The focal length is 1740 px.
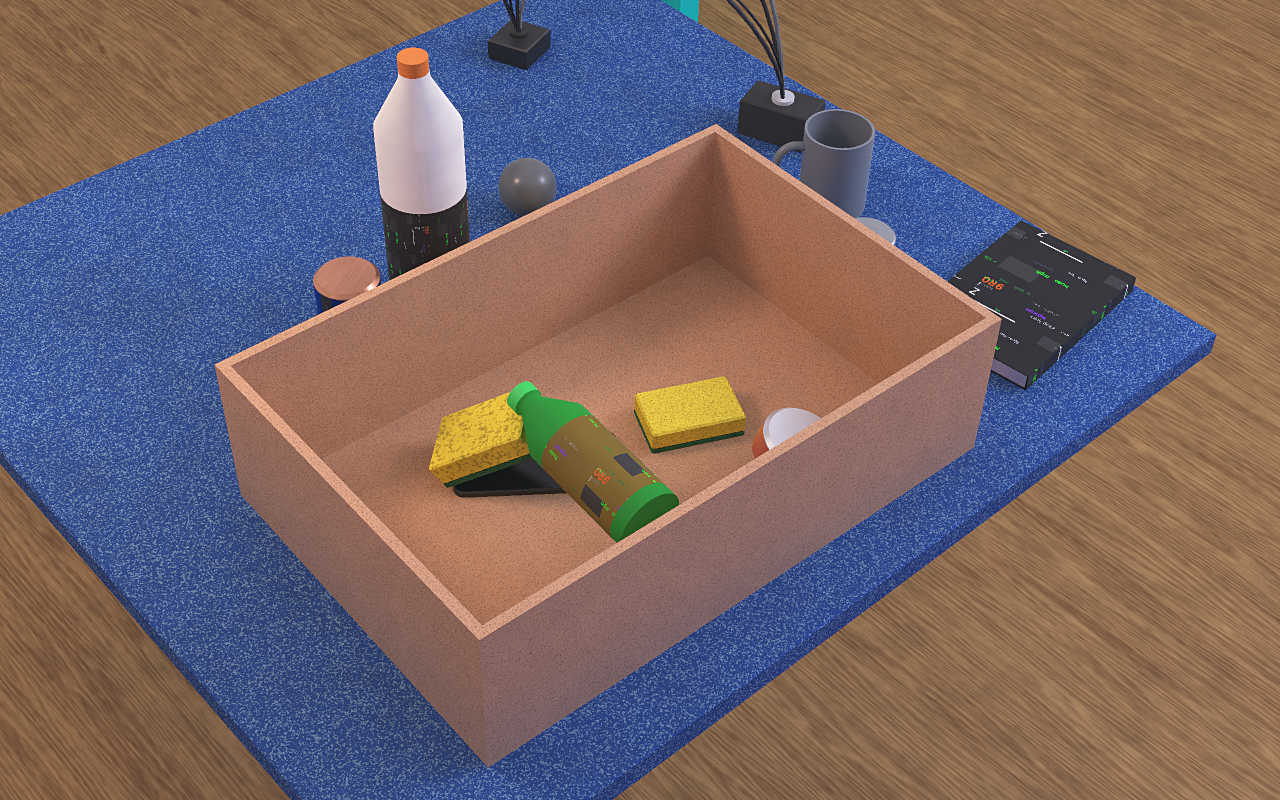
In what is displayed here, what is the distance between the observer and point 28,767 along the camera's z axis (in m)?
2.546

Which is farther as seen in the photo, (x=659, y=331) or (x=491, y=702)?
(x=659, y=331)

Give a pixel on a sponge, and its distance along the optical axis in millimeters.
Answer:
(478, 442), 1640 millimeters

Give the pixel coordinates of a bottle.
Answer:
[590,463]

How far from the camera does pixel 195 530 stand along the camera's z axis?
1642 mm

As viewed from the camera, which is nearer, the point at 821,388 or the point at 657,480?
the point at 657,480

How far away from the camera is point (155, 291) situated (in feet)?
6.198

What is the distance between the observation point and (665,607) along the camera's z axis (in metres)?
1.506

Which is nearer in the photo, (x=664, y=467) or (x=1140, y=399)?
(x=664, y=467)

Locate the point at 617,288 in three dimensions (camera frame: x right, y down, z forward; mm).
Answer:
(-24, -120, 1871)

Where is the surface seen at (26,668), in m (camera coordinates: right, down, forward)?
(-0.940, 0.412, 2.674)

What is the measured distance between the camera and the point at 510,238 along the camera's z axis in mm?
1711

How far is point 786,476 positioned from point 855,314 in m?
0.318

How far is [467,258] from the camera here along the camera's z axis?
1.686m

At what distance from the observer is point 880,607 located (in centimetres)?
279.4

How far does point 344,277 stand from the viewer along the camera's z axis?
1.723m

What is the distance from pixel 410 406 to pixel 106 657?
3.864 feet

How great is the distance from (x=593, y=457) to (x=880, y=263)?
0.375 m

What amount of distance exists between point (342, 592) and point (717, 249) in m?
0.610
